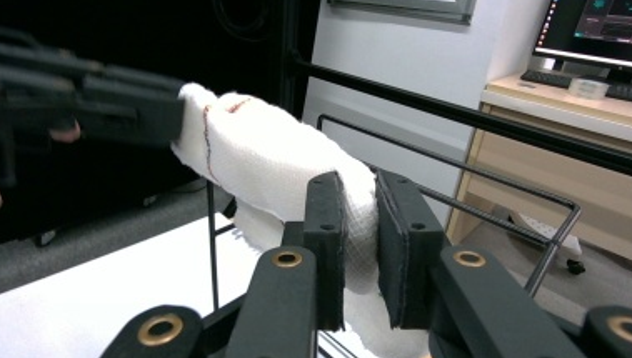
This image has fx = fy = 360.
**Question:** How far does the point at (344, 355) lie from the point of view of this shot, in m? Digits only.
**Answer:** 0.399

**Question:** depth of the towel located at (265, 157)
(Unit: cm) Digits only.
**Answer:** 13.2

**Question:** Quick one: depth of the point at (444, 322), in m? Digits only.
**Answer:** 0.068

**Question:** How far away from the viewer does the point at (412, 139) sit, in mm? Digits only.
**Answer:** 1472

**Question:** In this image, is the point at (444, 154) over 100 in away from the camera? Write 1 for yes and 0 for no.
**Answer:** 0

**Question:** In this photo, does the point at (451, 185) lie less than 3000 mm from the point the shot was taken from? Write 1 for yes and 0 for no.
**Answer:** 1

